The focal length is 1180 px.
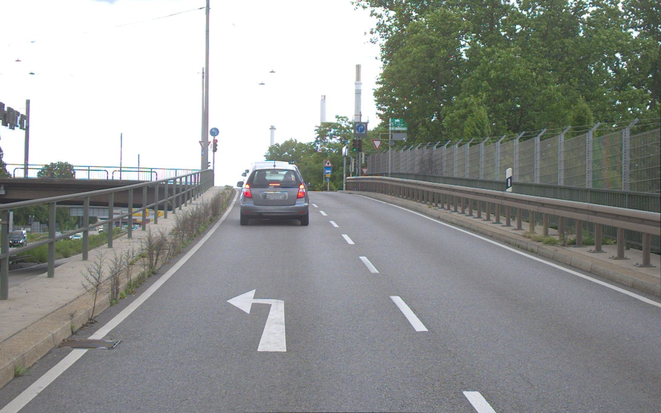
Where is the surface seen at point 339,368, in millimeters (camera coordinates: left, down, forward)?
(-95, 1327, 9471)

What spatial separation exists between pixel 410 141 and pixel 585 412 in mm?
55978

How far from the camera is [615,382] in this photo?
29.4 feet

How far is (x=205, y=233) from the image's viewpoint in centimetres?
2475

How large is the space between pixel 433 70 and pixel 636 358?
5070cm

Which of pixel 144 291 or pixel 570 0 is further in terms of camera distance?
pixel 570 0

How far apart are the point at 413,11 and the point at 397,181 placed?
14.1m

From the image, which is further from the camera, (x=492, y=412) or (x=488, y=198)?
(x=488, y=198)

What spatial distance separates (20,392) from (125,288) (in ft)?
16.4

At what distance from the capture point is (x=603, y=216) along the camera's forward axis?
1973 cm

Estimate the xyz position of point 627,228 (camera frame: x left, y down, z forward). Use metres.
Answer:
(-4.59, 0.40, 18.11)

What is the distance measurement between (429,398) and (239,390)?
1365 millimetres

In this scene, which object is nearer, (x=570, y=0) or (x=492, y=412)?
(x=492, y=412)

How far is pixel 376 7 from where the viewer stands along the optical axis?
221 feet

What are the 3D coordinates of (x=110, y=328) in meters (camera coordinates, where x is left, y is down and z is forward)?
(2.15, 1.24, 11.62)

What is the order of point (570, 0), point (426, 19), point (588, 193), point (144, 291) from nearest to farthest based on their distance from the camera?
point (144, 291) → point (588, 193) → point (570, 0) → point (426, 19)

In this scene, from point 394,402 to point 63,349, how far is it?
10.9ft

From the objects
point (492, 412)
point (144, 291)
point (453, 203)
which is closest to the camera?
point (492, 412)

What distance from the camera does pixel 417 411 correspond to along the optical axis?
8005 mm

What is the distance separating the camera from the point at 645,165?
20734 mm

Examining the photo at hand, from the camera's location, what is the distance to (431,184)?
43085 millimetres

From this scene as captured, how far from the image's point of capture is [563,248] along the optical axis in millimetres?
21154

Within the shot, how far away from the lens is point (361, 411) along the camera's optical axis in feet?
25.6
